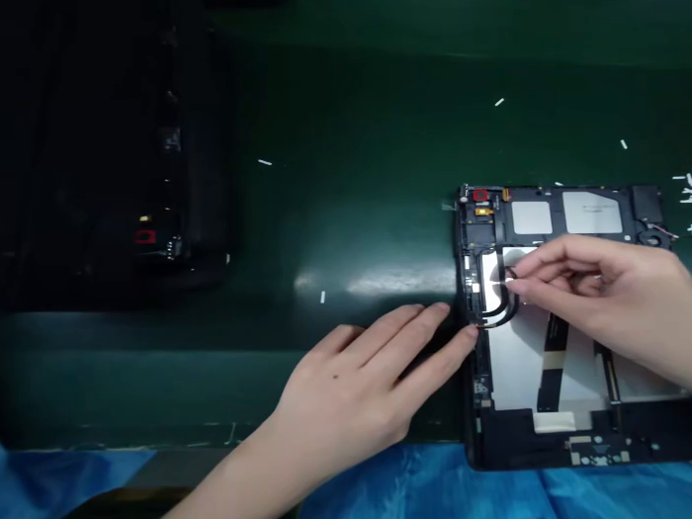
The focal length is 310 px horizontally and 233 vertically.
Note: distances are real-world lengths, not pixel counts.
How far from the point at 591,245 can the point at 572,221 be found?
0.234ft

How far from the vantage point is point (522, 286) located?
6.19 inches

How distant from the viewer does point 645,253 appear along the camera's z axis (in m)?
0.11

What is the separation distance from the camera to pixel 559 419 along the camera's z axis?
0.16 meters

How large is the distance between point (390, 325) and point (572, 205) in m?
0.17

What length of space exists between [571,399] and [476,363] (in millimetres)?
70

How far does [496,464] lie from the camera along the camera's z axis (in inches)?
6.20

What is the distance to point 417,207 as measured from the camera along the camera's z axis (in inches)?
9.73

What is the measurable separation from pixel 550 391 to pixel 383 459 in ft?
0.56

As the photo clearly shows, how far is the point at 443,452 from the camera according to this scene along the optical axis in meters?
0.21

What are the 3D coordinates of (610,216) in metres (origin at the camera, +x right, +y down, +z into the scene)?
(0.185, -0.042, 0.180)

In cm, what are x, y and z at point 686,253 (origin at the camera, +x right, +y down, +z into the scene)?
(25.7, -0.8, 17.7)

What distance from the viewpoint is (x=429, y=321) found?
168 millimetres

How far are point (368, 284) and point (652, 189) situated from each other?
22.3cm

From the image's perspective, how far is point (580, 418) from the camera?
0.15 meters

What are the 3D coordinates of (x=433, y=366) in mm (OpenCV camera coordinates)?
(45, 75, 151)

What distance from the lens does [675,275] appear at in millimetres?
103
